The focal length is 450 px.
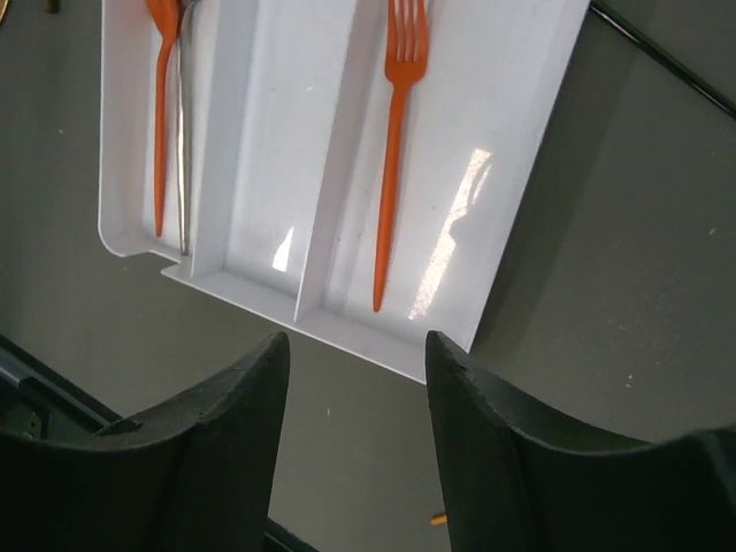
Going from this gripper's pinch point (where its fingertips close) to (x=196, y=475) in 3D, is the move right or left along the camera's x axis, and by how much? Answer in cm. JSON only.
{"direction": "left", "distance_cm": 2.2}

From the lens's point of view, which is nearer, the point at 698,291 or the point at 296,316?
the point at 698,291

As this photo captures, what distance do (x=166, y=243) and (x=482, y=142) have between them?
24.0 cm

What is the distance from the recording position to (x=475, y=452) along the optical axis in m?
0.084

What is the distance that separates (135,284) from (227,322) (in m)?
0.092

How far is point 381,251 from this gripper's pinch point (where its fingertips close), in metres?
0.127

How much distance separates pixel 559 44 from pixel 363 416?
0.247 meters

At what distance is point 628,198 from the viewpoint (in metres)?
0.222

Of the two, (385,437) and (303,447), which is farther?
(303,447)

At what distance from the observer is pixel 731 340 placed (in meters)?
0.219

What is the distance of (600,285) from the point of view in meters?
0.236

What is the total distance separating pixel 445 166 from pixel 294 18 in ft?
0.405

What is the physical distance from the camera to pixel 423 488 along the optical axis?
1.001 ft

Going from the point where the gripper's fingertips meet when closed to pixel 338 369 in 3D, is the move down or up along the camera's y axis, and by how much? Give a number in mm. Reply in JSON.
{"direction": "down", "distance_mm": 41}

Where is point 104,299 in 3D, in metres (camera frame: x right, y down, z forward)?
(-0.226, 0.017, 0.382)

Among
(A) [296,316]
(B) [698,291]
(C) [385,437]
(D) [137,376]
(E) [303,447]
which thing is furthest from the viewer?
(D) [137,376]

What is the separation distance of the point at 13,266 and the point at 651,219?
513 millimetres

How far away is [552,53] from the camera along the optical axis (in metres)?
0.216

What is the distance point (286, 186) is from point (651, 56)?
0.205 metres

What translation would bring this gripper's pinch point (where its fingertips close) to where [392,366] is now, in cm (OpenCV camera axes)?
(1.8, 2.9, 10.6)

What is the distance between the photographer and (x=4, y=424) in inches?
18.52

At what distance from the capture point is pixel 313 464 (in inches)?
13.26

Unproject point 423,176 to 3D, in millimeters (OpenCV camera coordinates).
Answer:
(31, -58, 254)

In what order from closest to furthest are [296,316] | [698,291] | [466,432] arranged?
[466,432]
[698,291]
[296,316]

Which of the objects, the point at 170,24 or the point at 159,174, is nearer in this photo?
the point at 170,24

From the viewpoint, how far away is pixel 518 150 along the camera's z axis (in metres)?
0.232

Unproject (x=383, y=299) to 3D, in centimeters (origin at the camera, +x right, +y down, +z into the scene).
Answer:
(1.0, 1.2, 28.1)
